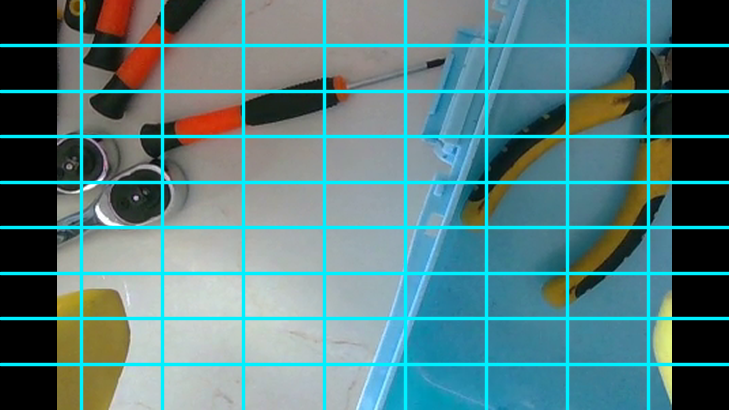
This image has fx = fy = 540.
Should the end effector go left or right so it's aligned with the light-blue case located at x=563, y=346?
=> Right for the light-blue case located at x=563, y=346.
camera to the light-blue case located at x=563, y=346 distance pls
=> 21.7 cm from the camera.
